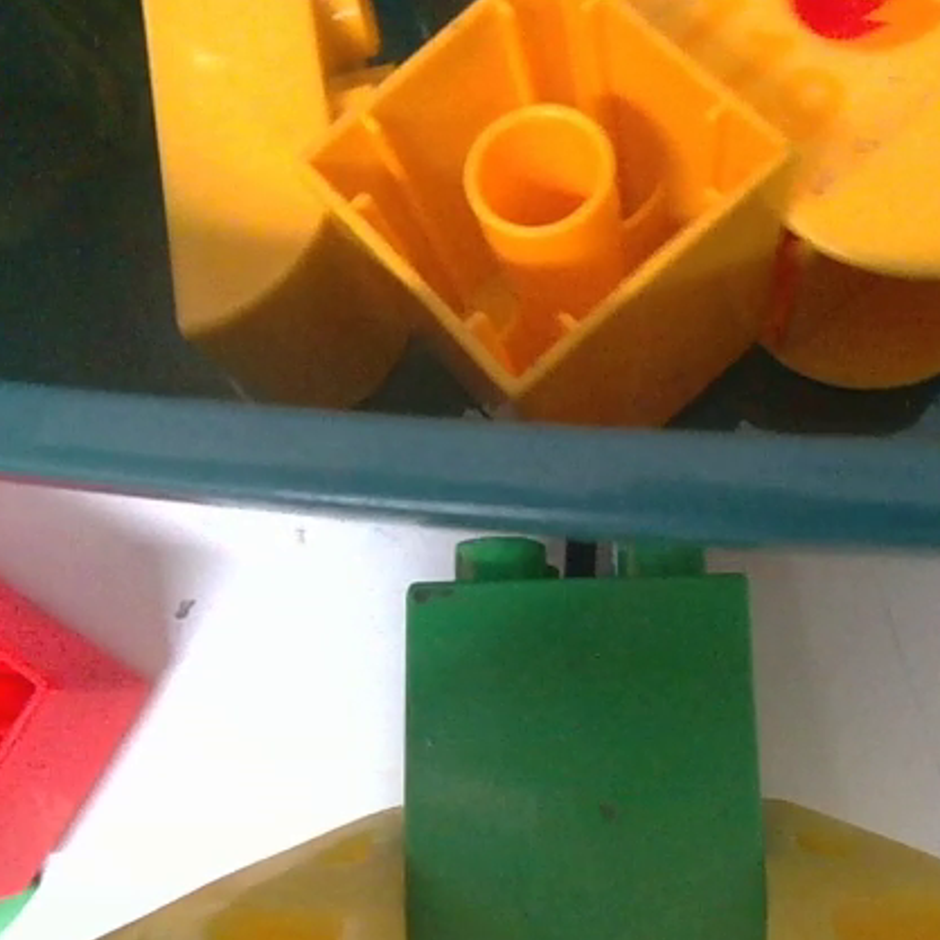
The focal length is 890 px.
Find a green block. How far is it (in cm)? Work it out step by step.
Position in the image: (587, 817)
Edges: (406, 800), (760, 800)
Apparent span = 760 − 406 = 354 px
Physical span ≈ 3.0 cm
Distance from the camera = focal length × physical span ÷ apparent span = 890 × 3.0 ÷ 354 = 7.5 cm
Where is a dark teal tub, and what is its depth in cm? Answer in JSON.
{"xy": [10, 339], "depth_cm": 9.5}
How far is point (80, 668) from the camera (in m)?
0.11
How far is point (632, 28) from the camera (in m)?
0.08
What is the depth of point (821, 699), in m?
0.11
